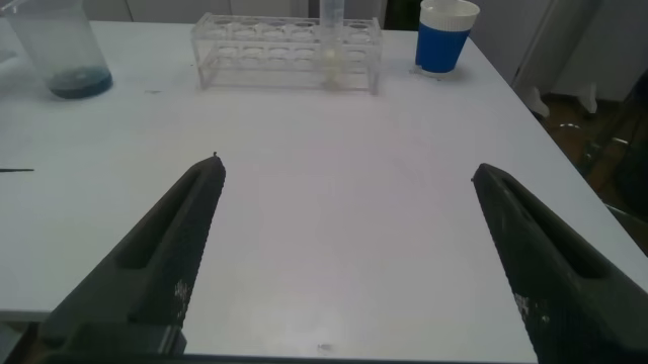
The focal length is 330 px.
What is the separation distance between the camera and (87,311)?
0.210ft

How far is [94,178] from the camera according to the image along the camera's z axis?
31.7 cm

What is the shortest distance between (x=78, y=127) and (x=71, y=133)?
0.038ft

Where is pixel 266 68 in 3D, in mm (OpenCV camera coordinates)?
(-77, -166, 462)

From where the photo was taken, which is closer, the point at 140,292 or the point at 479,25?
the point at 140,292

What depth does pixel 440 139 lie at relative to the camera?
0.373 metres

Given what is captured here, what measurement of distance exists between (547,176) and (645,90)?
80.4 centimetres

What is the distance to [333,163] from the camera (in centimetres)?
33.8

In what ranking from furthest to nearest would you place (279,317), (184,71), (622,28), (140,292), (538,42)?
1. (622,28)
2. (538,42)
3. (184,71)
4. (279,317)
5. (140,292)

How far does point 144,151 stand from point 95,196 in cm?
6.9

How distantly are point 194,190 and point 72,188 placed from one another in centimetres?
28.6

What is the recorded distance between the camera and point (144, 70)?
0.477 metres

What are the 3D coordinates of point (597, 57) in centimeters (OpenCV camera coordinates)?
(136.5, -63.5, 160.6)

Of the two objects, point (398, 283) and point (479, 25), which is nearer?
point (398, 283)

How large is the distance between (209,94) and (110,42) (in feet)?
0.870

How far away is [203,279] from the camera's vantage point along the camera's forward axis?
244mm

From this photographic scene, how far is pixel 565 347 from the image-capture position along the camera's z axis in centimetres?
7.3

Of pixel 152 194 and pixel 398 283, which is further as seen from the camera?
pixel 152 194

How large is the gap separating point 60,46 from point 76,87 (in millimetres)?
50

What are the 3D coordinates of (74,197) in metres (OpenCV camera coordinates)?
(-0.226, 0.011, 0.298)

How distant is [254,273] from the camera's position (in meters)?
0.249

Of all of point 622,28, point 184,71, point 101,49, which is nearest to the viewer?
point 184,71

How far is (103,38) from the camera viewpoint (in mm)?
560
